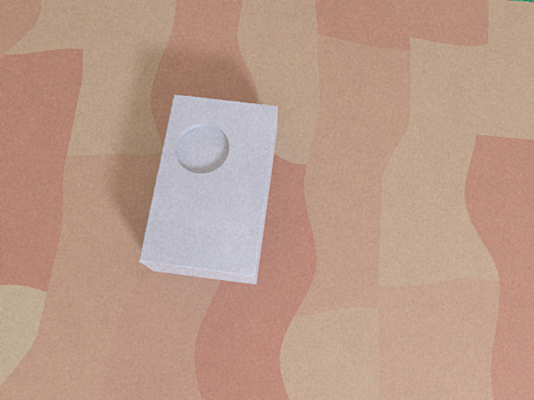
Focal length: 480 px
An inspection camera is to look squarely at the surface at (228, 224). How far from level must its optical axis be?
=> 90 deg
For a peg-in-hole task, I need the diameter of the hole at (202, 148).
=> 2.8 cm
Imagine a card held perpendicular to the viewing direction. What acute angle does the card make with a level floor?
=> 17 deg
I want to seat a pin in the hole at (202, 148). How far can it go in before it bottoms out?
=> 0.3 cm
